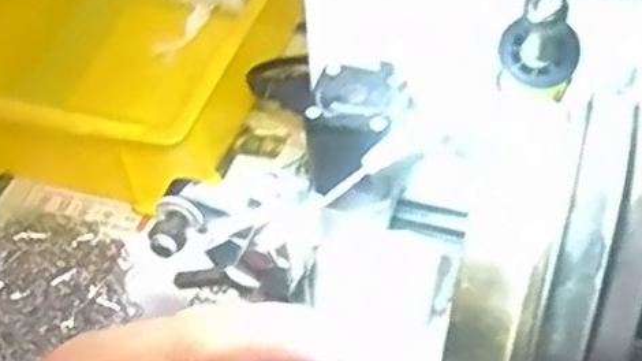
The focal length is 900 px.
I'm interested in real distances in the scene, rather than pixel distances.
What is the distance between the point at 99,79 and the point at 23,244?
147 millimetres

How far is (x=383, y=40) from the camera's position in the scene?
43.6 centimetres

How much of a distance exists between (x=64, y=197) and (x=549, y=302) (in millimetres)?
360

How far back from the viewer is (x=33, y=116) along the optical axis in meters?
0.478

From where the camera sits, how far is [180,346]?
0.926ft

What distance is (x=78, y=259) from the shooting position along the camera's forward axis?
0.490 metres

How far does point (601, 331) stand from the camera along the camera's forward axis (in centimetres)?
26.1

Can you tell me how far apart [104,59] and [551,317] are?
0.430m

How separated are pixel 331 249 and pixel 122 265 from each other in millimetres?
117

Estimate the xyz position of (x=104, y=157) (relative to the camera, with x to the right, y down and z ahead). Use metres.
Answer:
(-0.121, -0.012, 0.507)

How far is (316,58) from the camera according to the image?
0.441 m

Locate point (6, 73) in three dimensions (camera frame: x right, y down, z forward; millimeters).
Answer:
(-203, -68, 588)

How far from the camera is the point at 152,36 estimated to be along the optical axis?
0.622m

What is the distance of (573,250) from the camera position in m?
0.249

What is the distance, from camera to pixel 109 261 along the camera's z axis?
494 millimetres

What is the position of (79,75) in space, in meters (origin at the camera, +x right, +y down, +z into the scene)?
(-0.159, -0.068, 0.600)
